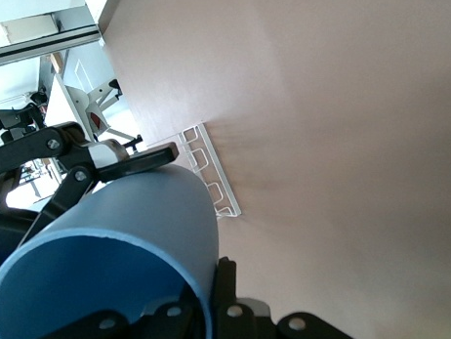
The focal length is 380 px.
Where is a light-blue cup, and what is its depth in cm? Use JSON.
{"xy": [122, 252], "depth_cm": 20.0}
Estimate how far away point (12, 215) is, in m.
0.234
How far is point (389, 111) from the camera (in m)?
0.446
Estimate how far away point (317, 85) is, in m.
0.525
